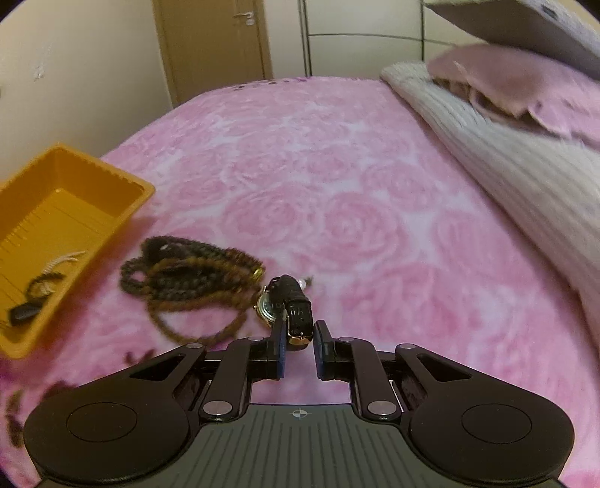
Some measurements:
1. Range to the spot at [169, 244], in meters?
0.256 m.
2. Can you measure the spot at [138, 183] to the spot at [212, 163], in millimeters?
178 mm.
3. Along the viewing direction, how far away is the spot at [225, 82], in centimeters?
185.7 cm.
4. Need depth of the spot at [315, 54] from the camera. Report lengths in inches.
66.4 in.
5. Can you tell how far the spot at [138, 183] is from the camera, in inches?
12.1 in.
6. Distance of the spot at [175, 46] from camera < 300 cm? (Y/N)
Y.
